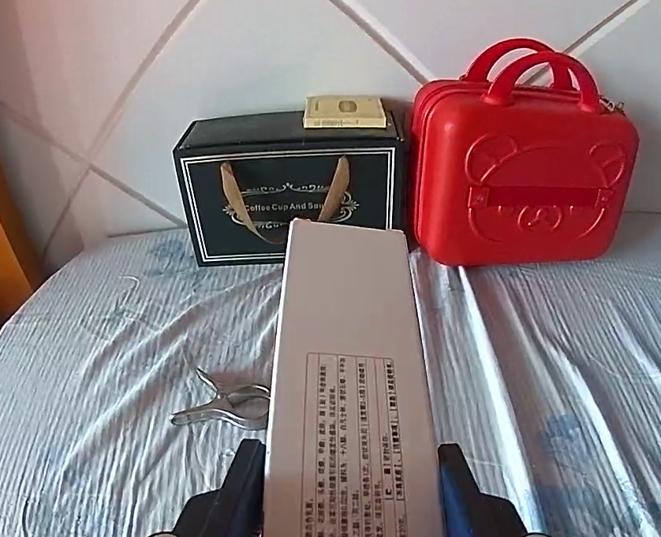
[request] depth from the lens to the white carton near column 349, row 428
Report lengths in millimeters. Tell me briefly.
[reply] Approximately 99mm.
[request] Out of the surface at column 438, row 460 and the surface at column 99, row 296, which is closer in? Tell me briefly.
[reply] the surface at column 438, row 460
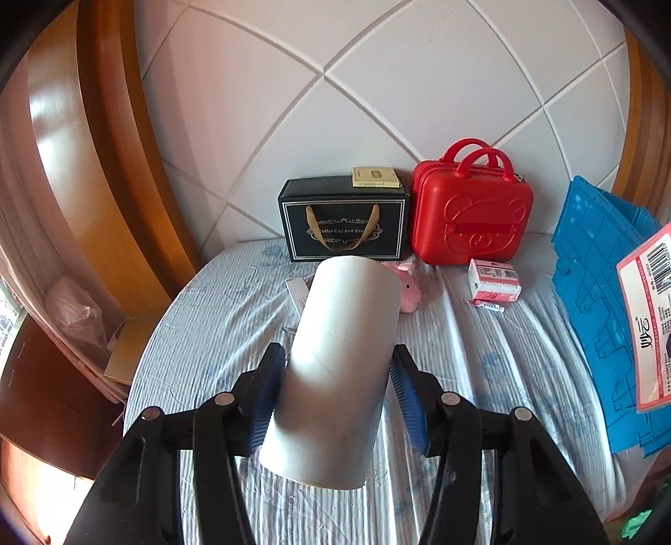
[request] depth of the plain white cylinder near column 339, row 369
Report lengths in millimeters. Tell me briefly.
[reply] Approximately 92mm.
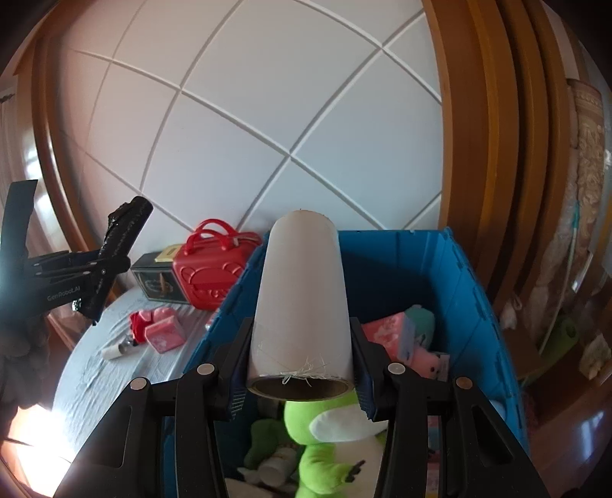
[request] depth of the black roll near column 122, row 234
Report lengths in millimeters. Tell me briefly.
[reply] Approximately 194mm.
